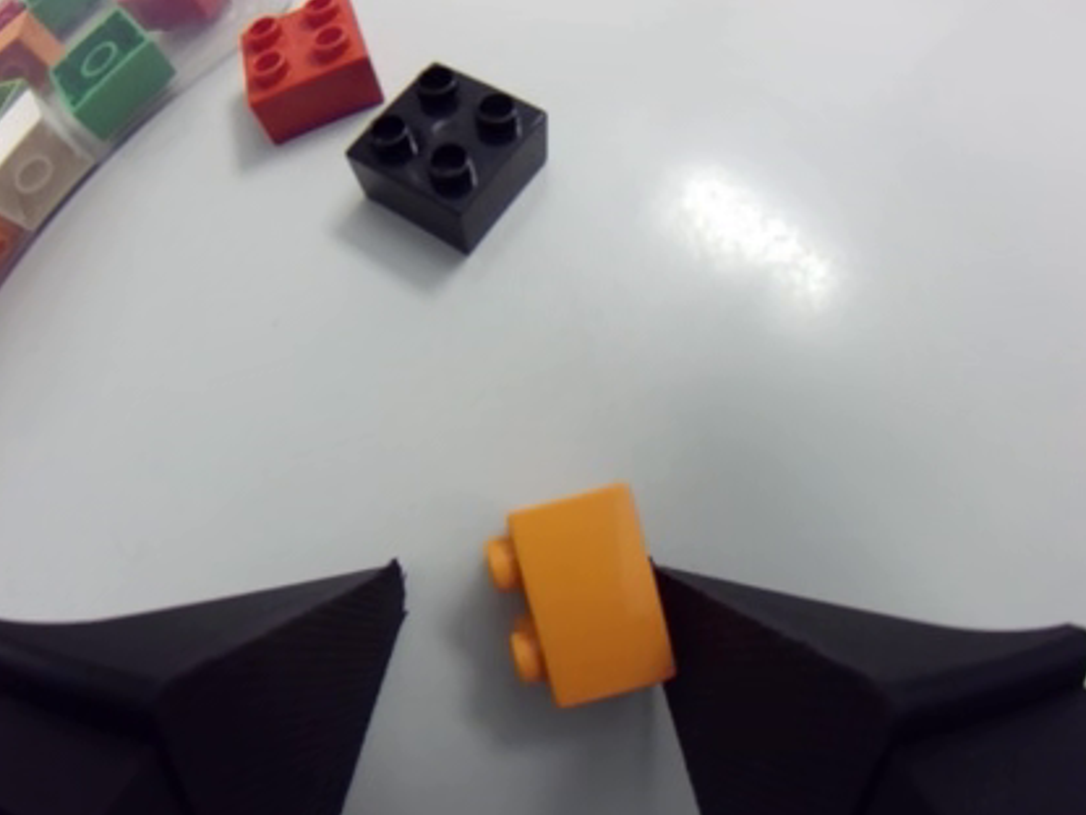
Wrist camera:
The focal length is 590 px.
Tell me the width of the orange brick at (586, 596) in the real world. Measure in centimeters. It's about 2.0 centimeters across.
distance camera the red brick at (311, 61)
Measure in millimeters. 118 millimeters.
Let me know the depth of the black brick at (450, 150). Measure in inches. Roughly 4.3 inches from the viewpoint.
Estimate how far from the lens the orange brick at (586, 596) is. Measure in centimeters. 8.7 centimeters, roughly.
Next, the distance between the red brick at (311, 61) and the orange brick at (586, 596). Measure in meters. I get 0.133 meters.
